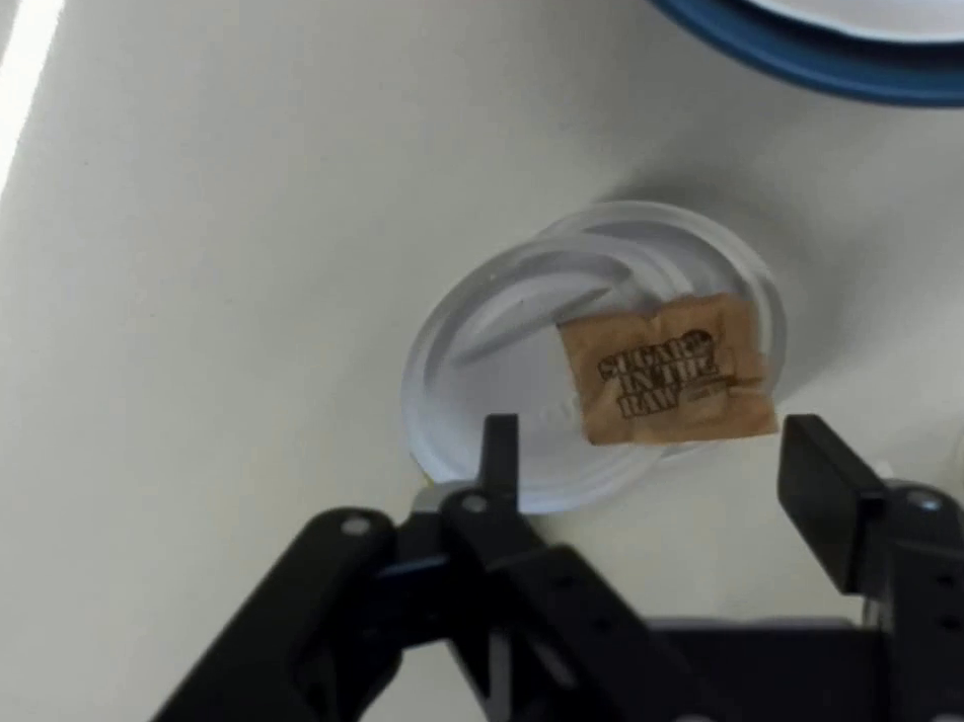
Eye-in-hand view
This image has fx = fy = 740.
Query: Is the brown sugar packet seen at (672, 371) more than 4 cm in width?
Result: yes
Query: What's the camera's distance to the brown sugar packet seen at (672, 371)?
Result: 22 cm, roughly.
